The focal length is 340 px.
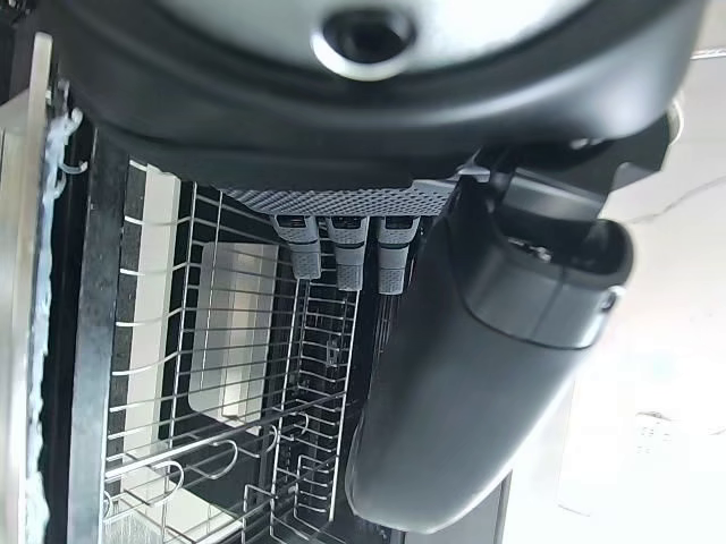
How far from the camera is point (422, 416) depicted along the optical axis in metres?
0.072

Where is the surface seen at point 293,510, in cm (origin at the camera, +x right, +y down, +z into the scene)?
(-13.2, 34.8, 53.6)

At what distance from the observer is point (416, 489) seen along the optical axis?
81 mm

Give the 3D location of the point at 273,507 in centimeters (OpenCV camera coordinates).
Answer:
(-16.4, 34.8, 54.4)

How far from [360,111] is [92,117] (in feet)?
0.144

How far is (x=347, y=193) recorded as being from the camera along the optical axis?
9.4 centimetres

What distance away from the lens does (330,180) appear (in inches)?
2.66

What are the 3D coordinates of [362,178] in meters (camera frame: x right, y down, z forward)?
(-0.003, -0.021, 0.066)

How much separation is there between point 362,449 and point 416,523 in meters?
0.023

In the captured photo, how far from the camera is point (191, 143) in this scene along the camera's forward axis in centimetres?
5.8

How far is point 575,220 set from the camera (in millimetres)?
60

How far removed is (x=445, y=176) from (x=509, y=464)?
0.063m

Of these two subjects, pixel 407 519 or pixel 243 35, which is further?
pixel 407 519

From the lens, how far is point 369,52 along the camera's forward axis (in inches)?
1.85

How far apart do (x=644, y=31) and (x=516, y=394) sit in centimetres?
5.8

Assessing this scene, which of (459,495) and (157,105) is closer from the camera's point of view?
(157,105)

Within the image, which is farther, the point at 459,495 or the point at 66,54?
the point at 459,495

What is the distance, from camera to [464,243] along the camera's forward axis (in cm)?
6.1

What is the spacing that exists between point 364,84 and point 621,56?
0.110 feet

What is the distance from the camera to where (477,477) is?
0.250 ft

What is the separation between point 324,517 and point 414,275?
57.4cm
